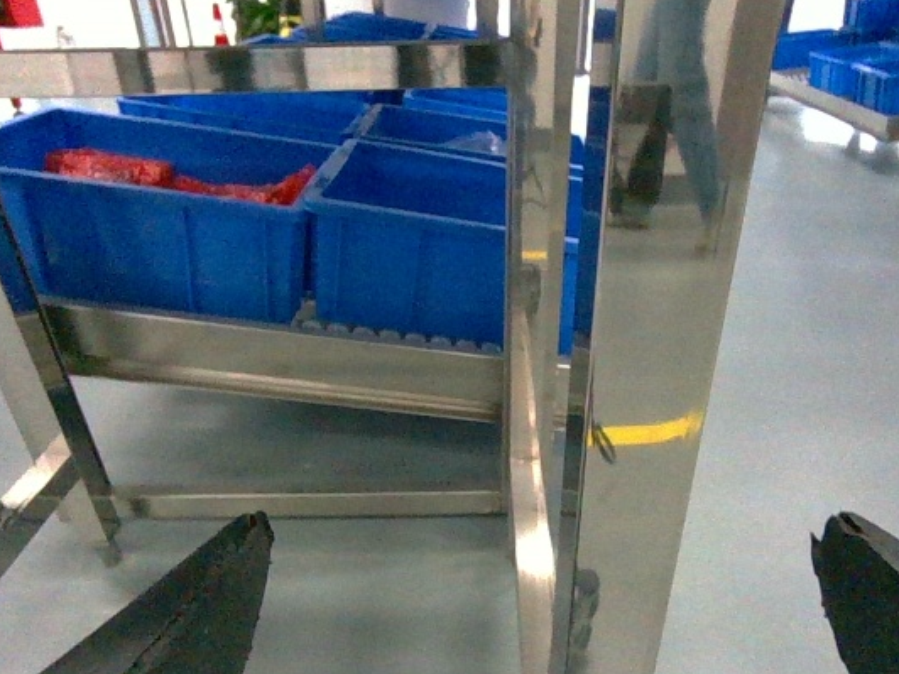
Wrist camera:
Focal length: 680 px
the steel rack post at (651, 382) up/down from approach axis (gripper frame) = Down: 4 cm.
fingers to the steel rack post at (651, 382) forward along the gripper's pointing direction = 11 cm.
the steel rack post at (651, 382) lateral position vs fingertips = Right: 4 cm.
